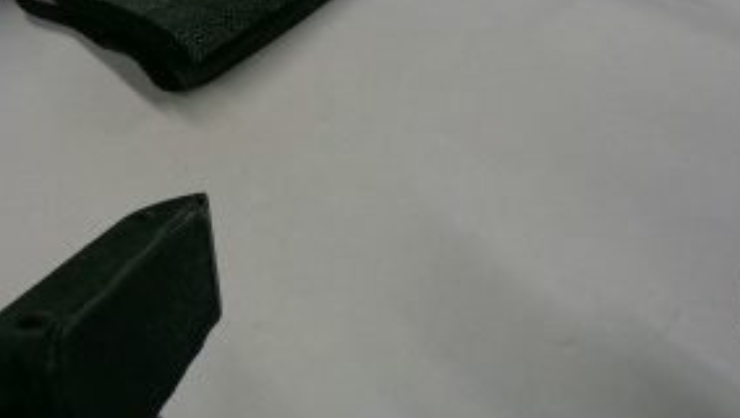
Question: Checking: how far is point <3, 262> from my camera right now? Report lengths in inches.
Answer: Depth: 8.1 in.

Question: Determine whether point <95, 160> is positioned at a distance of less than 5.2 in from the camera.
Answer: No.

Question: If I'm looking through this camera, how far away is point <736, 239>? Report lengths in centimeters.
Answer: Somewhere near 13.3 cm.

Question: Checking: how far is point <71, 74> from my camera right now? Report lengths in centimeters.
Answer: Depth: 27.1 cm.

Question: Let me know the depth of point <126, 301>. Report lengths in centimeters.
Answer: Depth: 7.0 cm.

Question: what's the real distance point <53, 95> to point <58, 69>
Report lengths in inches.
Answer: It's about 0.8 in.

